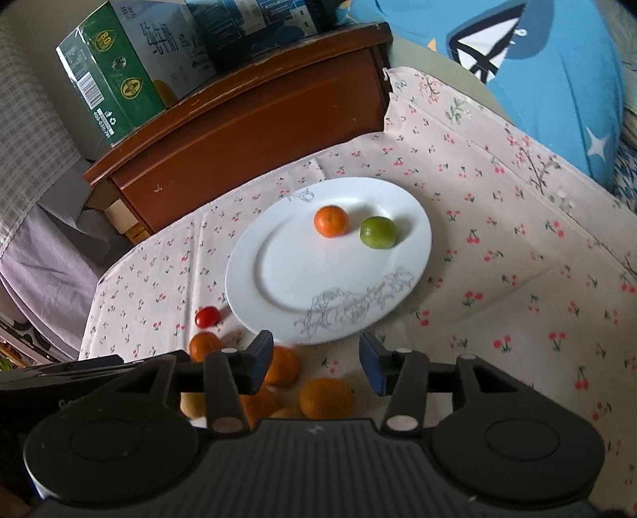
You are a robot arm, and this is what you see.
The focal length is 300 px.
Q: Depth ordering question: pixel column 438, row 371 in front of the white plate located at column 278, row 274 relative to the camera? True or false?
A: True
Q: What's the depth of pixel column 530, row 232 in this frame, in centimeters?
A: About 20.7 cm
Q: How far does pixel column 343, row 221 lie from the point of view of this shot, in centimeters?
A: About 28.4 cm
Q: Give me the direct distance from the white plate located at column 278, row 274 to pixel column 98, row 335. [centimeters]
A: About 30.2 cm
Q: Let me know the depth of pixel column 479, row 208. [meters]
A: About 0.256 m
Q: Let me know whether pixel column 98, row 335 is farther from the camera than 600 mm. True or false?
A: False
